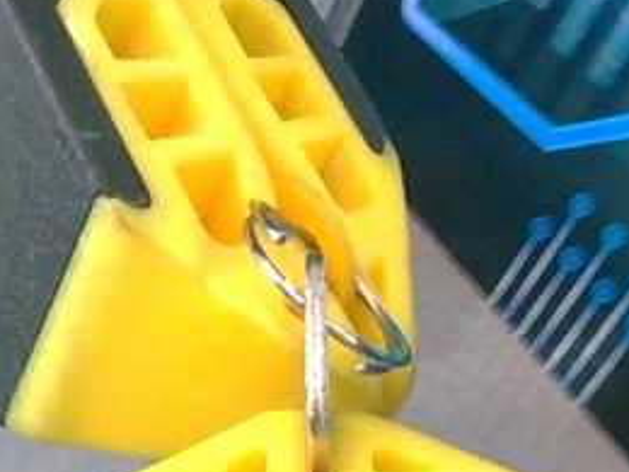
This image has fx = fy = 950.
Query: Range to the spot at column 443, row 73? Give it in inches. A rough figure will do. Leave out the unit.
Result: 33
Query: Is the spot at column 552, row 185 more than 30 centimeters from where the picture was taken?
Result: Yep
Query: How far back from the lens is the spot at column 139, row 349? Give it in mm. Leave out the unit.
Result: 101
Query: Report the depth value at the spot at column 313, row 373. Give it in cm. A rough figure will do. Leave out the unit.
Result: 9
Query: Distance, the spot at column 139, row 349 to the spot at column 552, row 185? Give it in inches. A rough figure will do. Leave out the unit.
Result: 28
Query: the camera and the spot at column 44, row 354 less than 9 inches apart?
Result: Yep
